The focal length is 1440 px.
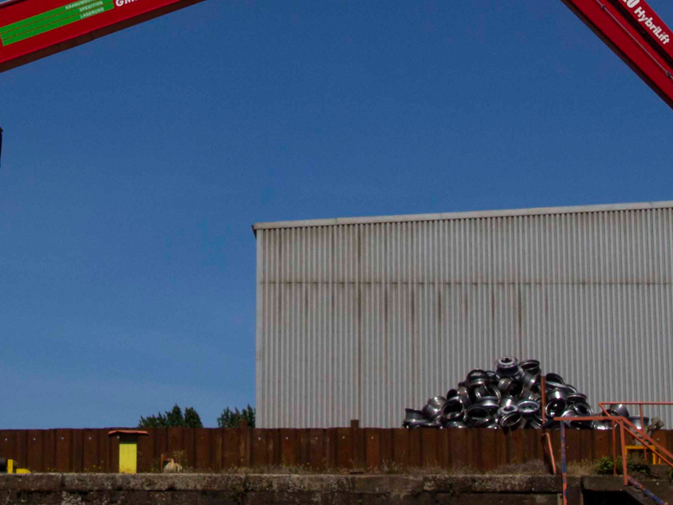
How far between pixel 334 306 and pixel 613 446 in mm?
12110

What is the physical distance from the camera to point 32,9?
17.4 m

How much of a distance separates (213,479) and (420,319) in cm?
1334

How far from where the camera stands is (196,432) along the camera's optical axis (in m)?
18.9

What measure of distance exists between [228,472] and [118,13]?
5.74 metres

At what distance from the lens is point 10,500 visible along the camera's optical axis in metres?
15.3

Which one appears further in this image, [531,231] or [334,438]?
[531,231]

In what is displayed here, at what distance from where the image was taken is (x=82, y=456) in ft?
63.6

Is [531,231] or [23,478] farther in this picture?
[531,231]

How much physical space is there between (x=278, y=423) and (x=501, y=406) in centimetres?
647

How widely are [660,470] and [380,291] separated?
1270 centimetres

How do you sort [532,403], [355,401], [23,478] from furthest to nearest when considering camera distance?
[355,401], [532,403], [23,478]

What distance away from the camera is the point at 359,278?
93.8 ft

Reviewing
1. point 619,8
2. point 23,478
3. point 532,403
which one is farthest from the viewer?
point 532,403

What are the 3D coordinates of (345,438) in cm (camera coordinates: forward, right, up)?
(1914, 11, -243)

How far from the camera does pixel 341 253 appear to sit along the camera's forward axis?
94.3 feet

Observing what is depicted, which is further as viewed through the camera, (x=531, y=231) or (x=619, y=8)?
(x=531, y=231)

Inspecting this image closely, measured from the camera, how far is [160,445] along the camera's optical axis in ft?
62.1

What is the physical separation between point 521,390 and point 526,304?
15.6ft

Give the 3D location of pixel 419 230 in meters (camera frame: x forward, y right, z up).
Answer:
(28.84, 1.63, 0.44)

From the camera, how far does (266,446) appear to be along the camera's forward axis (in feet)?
62.3

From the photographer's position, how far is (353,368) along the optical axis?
2820 centimetres

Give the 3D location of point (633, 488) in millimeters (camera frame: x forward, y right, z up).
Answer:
(15801, 3165, -2513)
